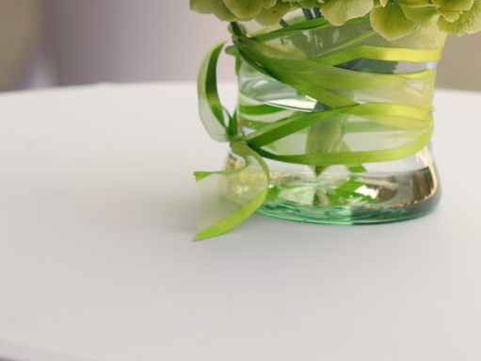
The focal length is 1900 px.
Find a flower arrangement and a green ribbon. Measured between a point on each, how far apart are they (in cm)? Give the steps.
Flower arrangement: pixel (332, 5), depth ≈ 99.6 cm
Green ribbon: pixel (320, 125), depth ≈ 102.5 cm
Difference across the image ≈ 6.7 cm
Depth difference = 102.5 − 99.6 = 2.9 cm
Total distance = √(difference across the image² + depth difference²) = √(6.7² + 2.9²) = 7.3 cm
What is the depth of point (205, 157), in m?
1.11
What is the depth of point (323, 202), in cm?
102.9
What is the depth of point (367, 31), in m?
1.02
